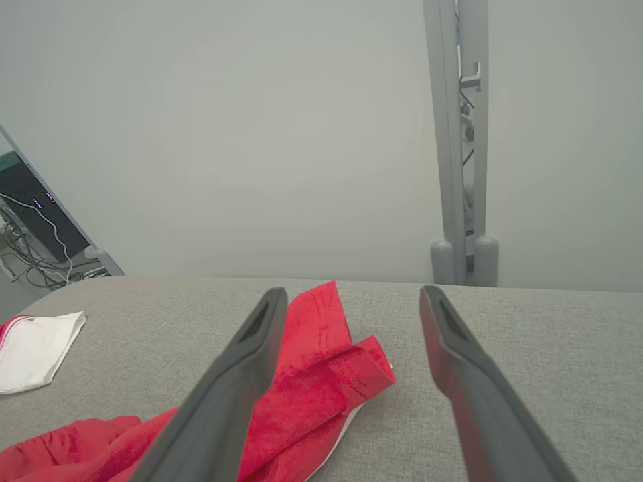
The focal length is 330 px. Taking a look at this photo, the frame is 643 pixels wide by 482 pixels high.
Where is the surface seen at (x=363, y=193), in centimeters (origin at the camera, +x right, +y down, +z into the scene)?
(7.0, -8.0, 56.0)

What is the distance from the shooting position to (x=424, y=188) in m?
0.515

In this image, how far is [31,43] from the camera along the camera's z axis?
62.0cm

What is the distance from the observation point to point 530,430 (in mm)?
62

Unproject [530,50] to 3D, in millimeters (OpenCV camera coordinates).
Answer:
(244, -224, 366)

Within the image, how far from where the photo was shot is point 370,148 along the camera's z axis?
0.509 metres

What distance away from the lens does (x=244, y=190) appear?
653 millimetres

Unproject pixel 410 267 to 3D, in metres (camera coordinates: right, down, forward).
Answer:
(0.167, 0.051, 0.618)

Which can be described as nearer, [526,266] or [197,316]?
[197,316]

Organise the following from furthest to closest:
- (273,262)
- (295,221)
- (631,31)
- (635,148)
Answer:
1. (273,262)
2. (295,221)
3. (635,148)
4. (631,31)

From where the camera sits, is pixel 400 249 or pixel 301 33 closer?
pixel 301 33

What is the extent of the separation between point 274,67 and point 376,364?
457 millimetres

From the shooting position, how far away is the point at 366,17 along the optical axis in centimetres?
40.8

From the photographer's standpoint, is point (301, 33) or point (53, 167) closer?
point (301, 33)

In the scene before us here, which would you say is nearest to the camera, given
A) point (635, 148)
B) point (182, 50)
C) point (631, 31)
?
point (631, 31)

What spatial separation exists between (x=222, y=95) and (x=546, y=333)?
54.6 centimetres

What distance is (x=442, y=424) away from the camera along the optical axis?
0.650ft

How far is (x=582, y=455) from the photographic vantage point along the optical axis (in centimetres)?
16.3

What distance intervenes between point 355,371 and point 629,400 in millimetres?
168

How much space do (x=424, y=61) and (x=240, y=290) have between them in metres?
0.368

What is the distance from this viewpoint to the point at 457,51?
400 millimetres

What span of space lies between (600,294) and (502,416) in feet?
0.909

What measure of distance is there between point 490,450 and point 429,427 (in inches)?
6.32
